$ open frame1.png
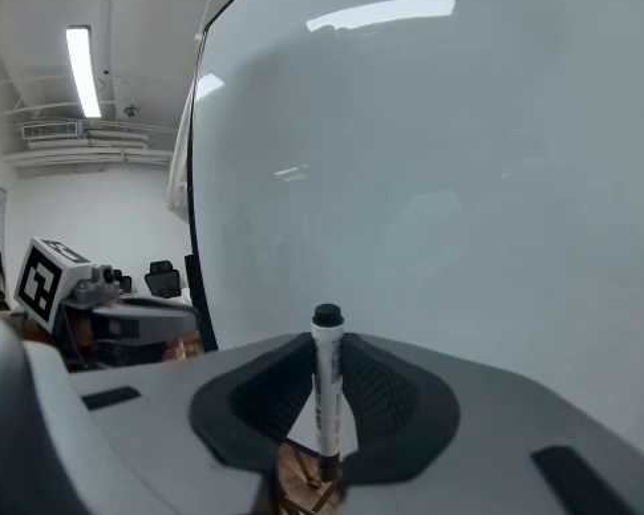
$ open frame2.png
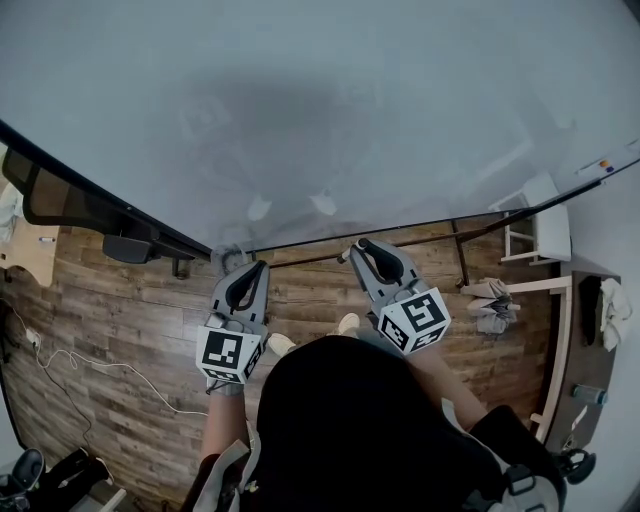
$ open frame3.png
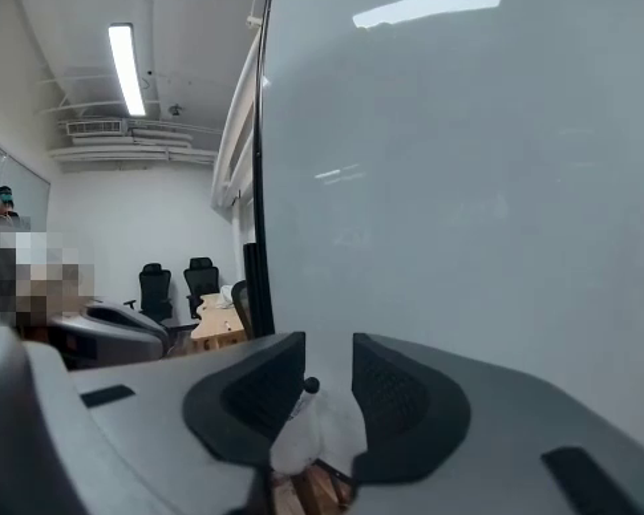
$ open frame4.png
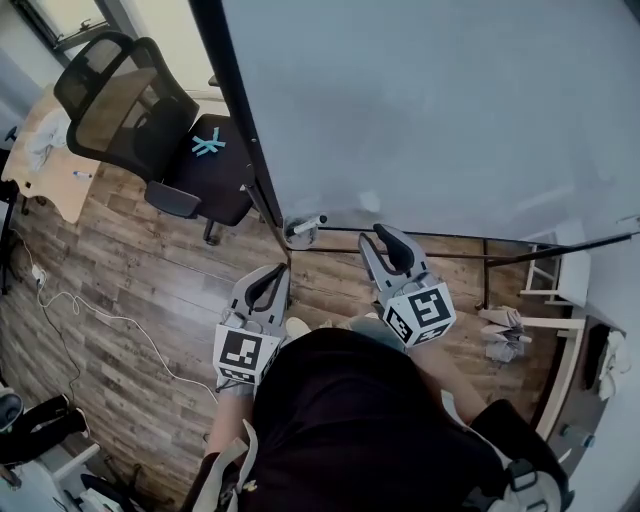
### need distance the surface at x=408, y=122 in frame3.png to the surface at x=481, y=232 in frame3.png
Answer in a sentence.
The Euclidean distance from the surface at x=408, y=122 in frame3.png to the surface at x=481, y=232 in frame3.png measures 90 mm.

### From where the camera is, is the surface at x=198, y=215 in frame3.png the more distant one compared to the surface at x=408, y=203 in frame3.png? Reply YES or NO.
YES

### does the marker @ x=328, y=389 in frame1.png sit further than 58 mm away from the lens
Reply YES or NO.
YES

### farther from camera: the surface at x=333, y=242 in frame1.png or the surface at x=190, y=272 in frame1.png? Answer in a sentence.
Of the surface at x=333, y=242 in frame1.png and the surface at x=190, y=272 in frame1.png, the one with the larger depth is the surface at x=190, y=272 in frame1.png.

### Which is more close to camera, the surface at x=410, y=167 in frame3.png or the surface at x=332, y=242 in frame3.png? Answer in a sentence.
Checking the surface at x=410, y=167 in frame3.png against the surface at x=332, y=242 in frame3.png, the one with less depth is the surface at x=410, y=167 in frame3.png.

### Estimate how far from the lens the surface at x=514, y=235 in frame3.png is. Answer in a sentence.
The surface at x=514, y=235 in frame3.png sits 84 mm from the camera.

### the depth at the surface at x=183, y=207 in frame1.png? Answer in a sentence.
The surface at x=183, y=207 in frame1.png lies at roughly 2812 mm from the camera.

